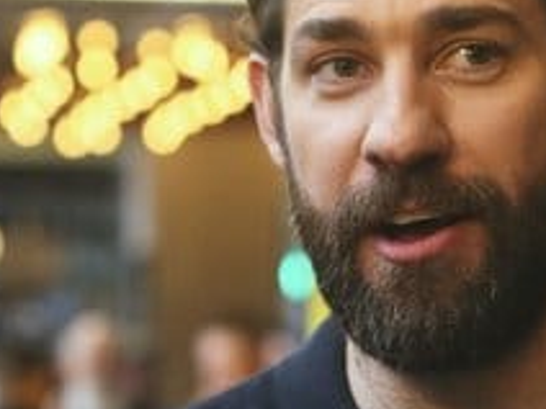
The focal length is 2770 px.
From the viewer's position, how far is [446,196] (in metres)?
2.50

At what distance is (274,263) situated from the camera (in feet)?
84.1

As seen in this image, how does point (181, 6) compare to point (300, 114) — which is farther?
point (181, 6)

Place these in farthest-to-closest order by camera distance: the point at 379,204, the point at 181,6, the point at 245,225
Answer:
the point at 245,225 → the point at 181,6 → the point at 379,204

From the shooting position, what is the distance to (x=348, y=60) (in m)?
2.59

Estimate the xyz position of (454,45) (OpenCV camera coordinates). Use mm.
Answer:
(168, -148, 2554)

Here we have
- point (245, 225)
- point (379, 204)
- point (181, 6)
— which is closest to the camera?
point (379, 204)

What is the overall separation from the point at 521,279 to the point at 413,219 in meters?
0.11

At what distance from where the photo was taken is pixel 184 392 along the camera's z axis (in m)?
23.0

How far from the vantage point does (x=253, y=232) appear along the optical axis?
2550 cm

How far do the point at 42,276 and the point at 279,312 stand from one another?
27.7 ft

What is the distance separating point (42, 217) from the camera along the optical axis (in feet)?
125

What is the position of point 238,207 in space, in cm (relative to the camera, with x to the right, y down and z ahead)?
(-32, 2, 2588)

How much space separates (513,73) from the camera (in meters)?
2.56

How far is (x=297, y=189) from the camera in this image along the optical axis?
8.52 ft

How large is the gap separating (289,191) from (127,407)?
10173mm

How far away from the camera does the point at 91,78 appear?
1718 centimetres

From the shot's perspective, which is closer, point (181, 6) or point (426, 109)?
point (426, 109)

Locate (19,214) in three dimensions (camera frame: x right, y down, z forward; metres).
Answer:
(-3.54, 0.14, 38.74)

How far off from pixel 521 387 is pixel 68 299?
98.8 ft

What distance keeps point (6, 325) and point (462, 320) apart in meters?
15.4

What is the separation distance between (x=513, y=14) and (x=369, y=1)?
137 mm
